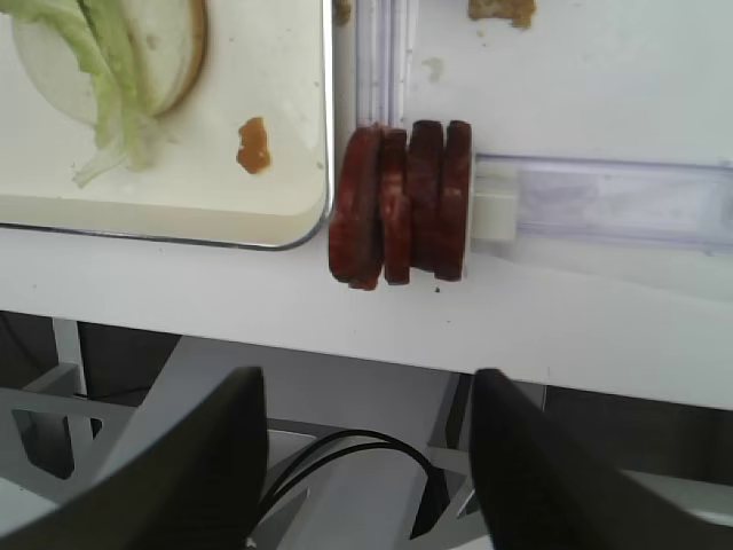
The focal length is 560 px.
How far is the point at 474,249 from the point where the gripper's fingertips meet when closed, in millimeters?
148

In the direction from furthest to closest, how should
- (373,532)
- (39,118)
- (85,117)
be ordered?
(373,532) → (39,118) → (85,117)

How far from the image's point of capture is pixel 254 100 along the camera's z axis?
10.01 inches

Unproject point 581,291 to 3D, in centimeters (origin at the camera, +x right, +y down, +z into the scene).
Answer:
(9.4, 1.5, 25.0)

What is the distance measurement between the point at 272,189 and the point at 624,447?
101.9cm

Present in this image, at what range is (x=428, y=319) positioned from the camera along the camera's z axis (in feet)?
0.887

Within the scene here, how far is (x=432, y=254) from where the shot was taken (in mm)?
202

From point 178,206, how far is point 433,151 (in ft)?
0.474

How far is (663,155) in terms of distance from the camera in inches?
8.90

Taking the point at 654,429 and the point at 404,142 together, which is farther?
the point at 654,429

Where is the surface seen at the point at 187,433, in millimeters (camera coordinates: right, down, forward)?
(-29, 28, 90)

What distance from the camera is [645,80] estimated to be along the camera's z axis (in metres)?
0.220

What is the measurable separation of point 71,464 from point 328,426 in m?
0.226

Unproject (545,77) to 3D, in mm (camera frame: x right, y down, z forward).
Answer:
(71, -73, 227)

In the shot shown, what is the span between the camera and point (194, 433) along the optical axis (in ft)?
0.295

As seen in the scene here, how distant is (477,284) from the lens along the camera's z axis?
0.260 m

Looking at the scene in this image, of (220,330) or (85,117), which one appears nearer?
(85,117)

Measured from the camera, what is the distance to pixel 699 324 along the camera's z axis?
243mm

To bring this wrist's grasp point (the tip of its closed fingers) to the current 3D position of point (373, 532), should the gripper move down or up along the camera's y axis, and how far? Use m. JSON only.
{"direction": "down", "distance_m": 0.178}

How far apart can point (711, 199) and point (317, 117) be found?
0.167 metres

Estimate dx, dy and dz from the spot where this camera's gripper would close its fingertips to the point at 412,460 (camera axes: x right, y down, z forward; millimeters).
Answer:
(36, 137, 351)

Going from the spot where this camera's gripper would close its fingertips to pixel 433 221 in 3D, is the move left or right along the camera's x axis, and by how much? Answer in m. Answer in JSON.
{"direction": "right", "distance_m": 0.023}

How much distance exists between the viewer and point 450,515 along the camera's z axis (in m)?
0.371

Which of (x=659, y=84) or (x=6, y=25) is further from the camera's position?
(x=6, y=25)

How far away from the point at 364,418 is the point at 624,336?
31.6cm

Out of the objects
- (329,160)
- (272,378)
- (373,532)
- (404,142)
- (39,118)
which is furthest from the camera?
(272,378)

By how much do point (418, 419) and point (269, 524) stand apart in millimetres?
163
